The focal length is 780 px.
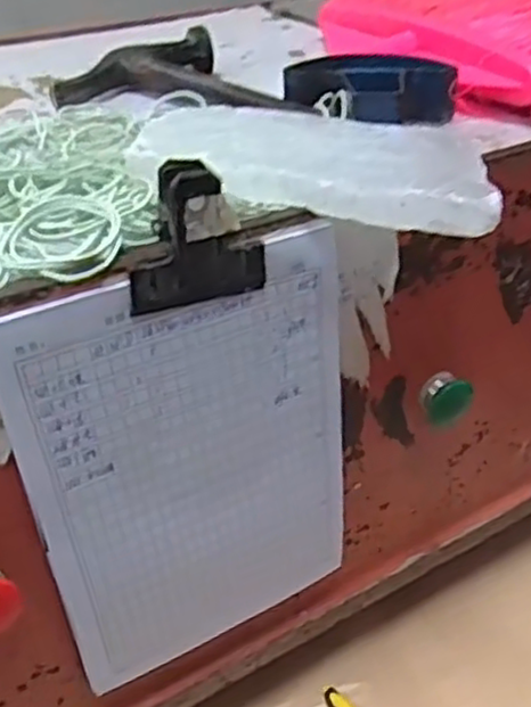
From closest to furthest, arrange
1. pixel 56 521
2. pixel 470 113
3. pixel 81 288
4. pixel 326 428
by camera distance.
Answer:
pixel 81 288 → pixel 56 521 → pixel 326 428 → pixel 470 113

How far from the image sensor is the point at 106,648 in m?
0.480

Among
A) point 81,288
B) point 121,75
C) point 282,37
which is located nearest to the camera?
point 81,288

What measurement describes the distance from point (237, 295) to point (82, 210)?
0.088m

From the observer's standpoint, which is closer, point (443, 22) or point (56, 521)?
point (56, 521)

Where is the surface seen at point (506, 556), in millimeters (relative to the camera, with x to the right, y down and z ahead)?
(234, 197, 729)

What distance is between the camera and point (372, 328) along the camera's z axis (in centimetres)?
49.2

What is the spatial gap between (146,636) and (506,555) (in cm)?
38.9

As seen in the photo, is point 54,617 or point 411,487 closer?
point 54,617

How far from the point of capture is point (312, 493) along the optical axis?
518mm

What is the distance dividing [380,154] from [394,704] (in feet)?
1.447

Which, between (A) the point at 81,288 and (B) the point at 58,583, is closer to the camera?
(A) the point at 81,288

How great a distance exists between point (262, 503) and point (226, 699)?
0.773 feet

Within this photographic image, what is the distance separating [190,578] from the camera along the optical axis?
49.4cm

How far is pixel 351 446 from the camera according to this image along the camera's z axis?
1.757 feet

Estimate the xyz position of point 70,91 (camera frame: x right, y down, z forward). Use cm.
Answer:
(-14.1, -19.0, 61.0)

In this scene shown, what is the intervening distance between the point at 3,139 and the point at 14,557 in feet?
0.899

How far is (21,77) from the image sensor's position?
2.270 ft

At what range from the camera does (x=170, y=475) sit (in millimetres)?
447

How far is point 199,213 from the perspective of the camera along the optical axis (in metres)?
0.389

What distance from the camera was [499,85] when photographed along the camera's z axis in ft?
1.760

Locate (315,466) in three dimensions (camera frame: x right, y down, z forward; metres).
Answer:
(0.032, 0.074, 0.505)

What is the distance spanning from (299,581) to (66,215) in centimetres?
30.0
